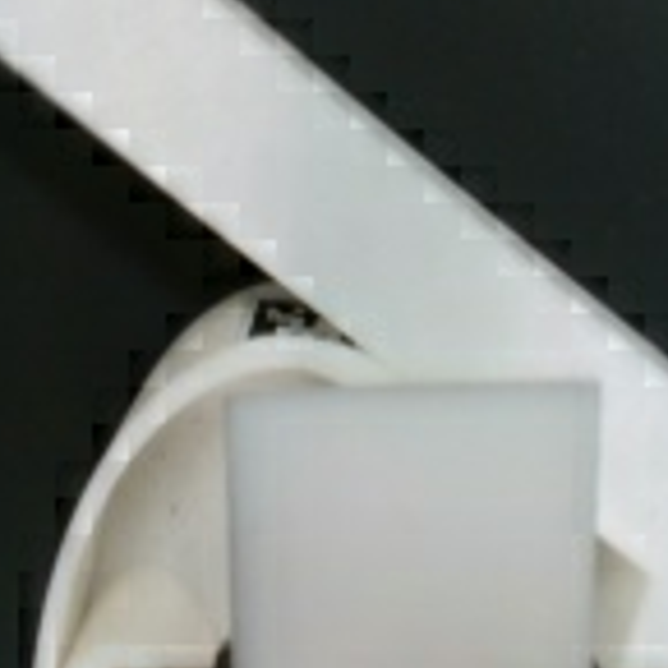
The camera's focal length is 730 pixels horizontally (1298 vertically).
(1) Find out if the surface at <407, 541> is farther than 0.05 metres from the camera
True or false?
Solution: true
